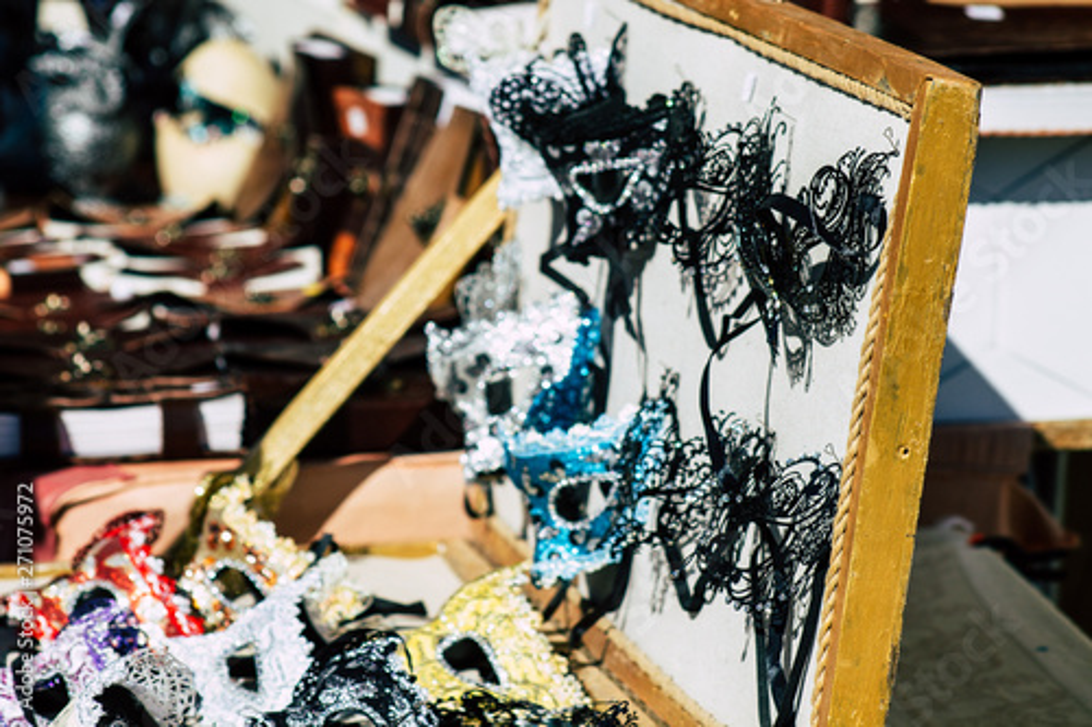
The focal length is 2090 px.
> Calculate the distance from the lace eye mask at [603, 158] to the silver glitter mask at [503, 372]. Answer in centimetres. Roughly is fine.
18 cm
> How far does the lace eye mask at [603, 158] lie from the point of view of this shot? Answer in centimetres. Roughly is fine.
117 cm
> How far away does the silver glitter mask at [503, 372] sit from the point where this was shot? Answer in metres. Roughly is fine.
1.28 m
